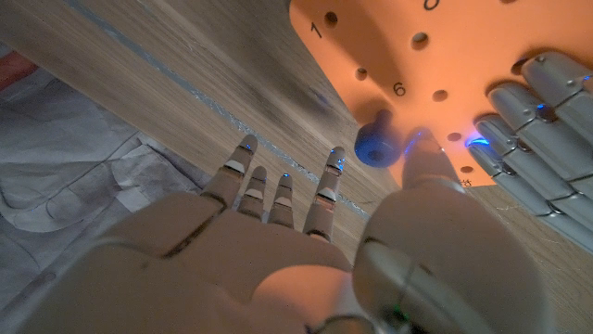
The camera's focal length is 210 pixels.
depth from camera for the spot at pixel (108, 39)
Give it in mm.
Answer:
242 mm
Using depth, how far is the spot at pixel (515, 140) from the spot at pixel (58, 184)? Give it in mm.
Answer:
600 mm
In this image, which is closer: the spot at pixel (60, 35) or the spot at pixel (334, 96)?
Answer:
the spot at pixel (334, 96)
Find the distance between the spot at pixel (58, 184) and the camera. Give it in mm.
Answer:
357 mm
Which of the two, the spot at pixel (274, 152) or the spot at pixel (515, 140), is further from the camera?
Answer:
the spot at pixel (274, 152)
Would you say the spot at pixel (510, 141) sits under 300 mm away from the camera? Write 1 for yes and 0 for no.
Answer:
1
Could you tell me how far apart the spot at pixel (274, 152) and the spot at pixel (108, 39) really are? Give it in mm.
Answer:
227 mm
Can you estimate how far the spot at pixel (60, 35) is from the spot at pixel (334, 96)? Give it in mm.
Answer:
373 mm
